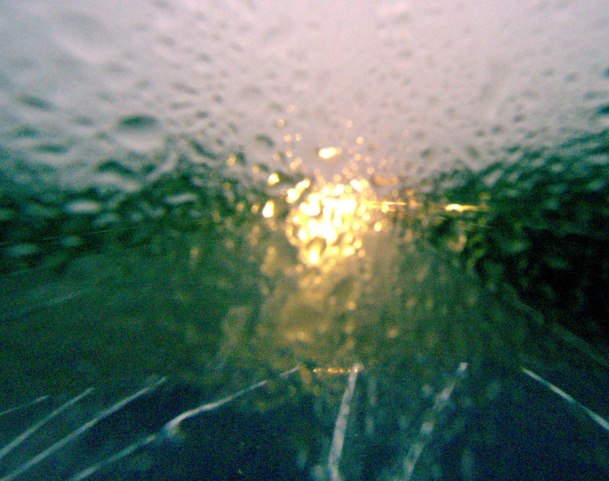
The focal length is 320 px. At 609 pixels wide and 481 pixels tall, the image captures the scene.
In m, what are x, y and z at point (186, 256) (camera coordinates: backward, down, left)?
(-11.85, 0.46, 3.89)

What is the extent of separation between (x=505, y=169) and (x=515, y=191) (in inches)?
375

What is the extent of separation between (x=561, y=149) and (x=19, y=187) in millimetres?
70487

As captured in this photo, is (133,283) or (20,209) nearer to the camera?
(133,283)

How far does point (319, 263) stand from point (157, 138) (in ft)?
66.0

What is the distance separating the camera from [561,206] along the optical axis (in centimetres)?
2478

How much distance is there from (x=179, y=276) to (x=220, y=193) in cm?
2747

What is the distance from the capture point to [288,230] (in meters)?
19.5

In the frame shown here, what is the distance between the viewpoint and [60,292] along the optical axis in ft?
25.7

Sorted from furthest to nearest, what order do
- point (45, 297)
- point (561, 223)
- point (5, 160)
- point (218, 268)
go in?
point (5, 160) → point (218, 268) → point (45, 297) → point (561, 223)

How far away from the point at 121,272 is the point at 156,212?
19.1m

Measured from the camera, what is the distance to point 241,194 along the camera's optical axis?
44.0 meters

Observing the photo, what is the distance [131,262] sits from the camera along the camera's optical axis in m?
11.4

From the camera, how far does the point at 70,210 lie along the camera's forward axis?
6473cm

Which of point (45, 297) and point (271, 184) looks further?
point (271, 184)

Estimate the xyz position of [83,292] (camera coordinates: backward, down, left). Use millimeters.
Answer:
(-7689, 1002, 4481)

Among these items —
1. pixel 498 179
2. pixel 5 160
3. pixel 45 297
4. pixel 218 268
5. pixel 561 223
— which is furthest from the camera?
pixel 5 160

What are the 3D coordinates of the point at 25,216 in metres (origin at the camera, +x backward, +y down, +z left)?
(-58.97, -4.43, 43.55)

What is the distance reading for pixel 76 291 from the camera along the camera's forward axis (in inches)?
303

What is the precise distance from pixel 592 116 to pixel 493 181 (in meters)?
18.7

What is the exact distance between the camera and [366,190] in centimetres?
381

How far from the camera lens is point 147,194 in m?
27.0

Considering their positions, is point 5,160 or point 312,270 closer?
point 312,270
